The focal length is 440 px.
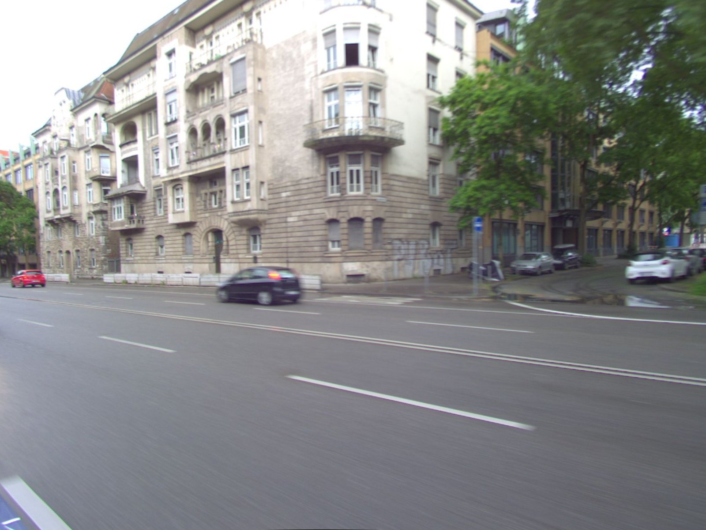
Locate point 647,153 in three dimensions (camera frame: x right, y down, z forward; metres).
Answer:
(28.59, -10.62, 44.84)

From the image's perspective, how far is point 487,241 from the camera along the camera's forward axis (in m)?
33.8

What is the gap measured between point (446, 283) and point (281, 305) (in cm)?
1173

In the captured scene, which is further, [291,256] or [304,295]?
[291,256]

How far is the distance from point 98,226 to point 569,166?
4806 cm

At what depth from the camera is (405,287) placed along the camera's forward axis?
21.9 meters

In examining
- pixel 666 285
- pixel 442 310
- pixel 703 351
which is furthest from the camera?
pixel 666 285

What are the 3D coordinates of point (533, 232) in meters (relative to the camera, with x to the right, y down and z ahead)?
(16.15, -2.89, 40.77)

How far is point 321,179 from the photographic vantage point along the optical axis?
24897mm

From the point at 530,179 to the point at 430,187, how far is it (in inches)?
233

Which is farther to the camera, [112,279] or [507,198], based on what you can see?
[112,279]

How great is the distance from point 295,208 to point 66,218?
33979 mm

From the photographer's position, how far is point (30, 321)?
41.4ft

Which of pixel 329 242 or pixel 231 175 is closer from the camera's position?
pixel 329 242

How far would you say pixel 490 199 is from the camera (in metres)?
24.6

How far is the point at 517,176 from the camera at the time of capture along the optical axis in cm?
2841

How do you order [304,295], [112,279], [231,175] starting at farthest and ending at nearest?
1. [112,279]
2. [231,175]
3. [304,295]

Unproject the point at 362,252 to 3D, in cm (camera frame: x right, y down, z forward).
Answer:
(51, -65, 2423)

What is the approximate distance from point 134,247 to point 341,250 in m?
24.0

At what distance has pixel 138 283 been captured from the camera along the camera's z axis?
33139 mm

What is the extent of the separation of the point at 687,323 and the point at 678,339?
2836 millimetres

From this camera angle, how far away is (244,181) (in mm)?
27886

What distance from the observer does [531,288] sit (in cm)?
2085
